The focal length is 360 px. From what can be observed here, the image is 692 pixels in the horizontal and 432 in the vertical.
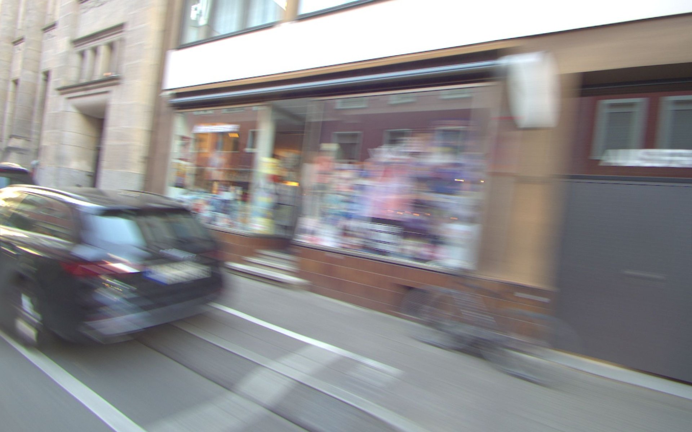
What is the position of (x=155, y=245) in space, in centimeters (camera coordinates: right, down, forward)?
(-180, 18, 333)

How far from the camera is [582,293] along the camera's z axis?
4551 millimetres

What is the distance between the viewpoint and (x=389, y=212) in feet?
18.5

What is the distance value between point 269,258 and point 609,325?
18.2 feet

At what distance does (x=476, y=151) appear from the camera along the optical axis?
221 inches

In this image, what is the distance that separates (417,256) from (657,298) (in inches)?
112

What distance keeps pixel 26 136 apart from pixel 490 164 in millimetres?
17326

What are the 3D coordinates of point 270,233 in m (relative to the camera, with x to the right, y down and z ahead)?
(-1.71, 0.17, 7.90)

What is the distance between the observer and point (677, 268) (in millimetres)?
4103

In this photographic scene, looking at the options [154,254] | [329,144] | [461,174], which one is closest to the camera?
[154,254]

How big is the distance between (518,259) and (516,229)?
38cm

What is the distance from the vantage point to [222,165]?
864cm

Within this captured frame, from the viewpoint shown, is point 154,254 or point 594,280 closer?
point 154,254

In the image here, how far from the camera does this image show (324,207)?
6578 millimetres

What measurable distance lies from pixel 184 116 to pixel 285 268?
4983mm

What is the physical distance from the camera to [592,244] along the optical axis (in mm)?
4520

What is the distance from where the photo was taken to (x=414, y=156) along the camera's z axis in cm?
599

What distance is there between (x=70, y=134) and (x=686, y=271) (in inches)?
578

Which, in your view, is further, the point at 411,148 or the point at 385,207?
the point at 411,148

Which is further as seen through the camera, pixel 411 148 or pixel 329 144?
pixel 329 144

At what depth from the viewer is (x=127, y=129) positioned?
29.5 ft

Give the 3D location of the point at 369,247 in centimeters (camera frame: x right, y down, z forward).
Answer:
(35, 34, 572)

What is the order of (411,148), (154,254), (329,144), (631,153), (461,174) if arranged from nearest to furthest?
1. (154,254)
2. (631,153)
3. (461,174)
4. (411,148)
5. (329,144)
